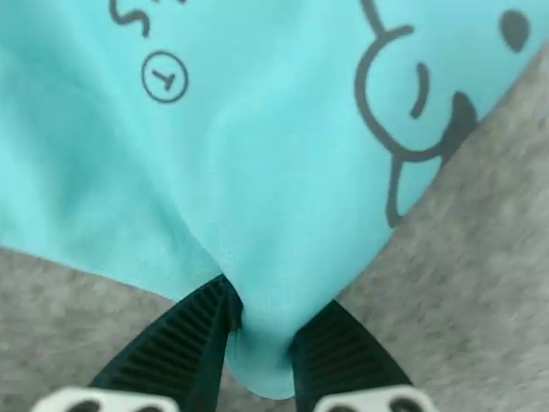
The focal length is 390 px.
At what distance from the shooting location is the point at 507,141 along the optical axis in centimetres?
14.6

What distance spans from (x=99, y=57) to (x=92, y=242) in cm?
5.6

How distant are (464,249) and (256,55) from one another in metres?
0.118

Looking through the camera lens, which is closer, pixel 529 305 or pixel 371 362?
pixel 371 362

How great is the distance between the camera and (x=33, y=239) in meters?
0.123

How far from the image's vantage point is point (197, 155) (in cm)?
12.0

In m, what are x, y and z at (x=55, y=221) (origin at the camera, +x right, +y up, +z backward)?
(-0.067, -0.005, -0.122)

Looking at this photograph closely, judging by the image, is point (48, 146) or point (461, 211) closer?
point (48, 146)

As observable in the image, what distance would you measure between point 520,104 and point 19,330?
21.3 cm

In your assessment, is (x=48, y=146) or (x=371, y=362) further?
(x=48, y=146)

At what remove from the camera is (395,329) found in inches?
7.07

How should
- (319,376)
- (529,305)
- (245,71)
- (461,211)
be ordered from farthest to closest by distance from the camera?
(529,305) > (461,211) > (245,71) > (319,376)

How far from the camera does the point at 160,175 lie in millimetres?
124

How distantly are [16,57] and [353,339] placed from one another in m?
0.119

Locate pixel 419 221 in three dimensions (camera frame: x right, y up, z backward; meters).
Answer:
(0.058, -0.006, -0.157)

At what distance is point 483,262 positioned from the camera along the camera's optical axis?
0.553 ft

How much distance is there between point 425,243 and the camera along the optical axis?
162mm

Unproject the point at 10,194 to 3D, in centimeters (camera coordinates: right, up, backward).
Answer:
(-7.9, 0.3, -11.9)

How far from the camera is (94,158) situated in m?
0.123

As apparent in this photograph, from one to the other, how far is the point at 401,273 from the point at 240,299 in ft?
0.261

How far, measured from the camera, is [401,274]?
0.549 ft

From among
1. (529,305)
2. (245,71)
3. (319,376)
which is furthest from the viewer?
(529,305)

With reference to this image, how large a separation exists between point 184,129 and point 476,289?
0.471 ft
